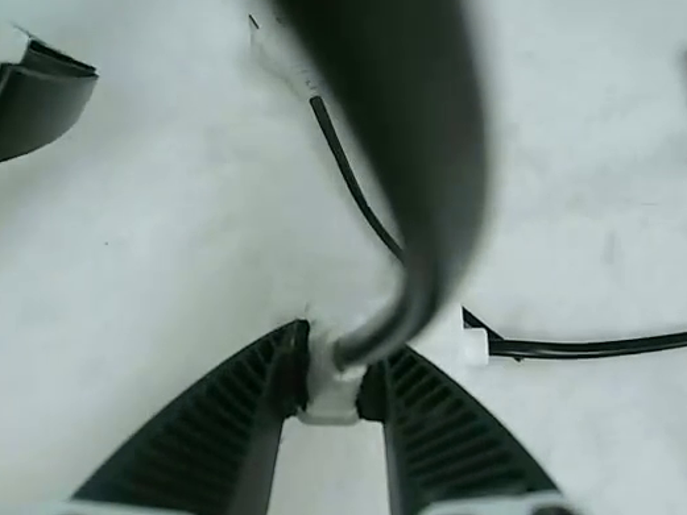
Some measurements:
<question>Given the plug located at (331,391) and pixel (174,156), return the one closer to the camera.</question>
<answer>plug located at (331,391)</answer>
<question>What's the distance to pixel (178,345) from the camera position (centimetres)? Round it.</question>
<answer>21</answer>
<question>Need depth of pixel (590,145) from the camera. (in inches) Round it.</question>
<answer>9</answer>
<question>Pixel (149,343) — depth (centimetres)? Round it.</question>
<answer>21</answer>
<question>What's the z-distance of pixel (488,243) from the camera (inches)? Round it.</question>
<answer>8</answer>
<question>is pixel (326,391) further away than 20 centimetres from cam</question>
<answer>No.</answer>
